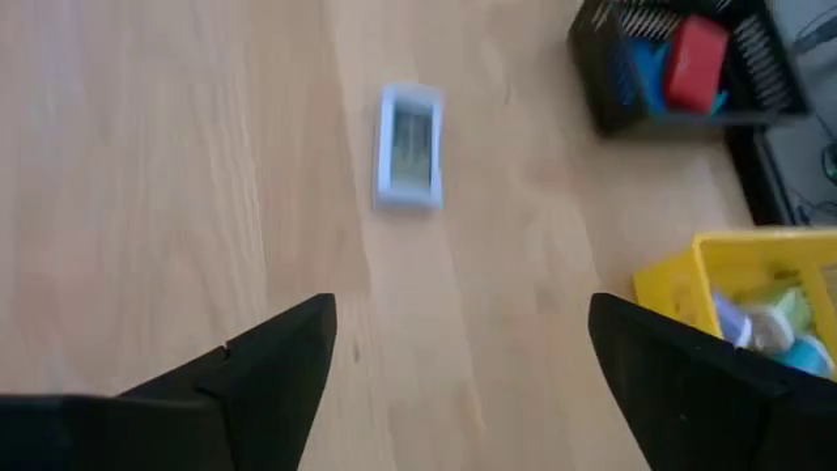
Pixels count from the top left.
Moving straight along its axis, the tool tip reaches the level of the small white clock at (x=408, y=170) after 0.12 metres.
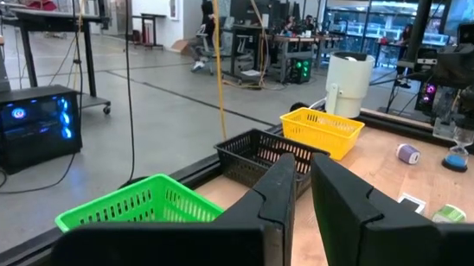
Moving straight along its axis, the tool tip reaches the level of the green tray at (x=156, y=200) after 0.18 metres.
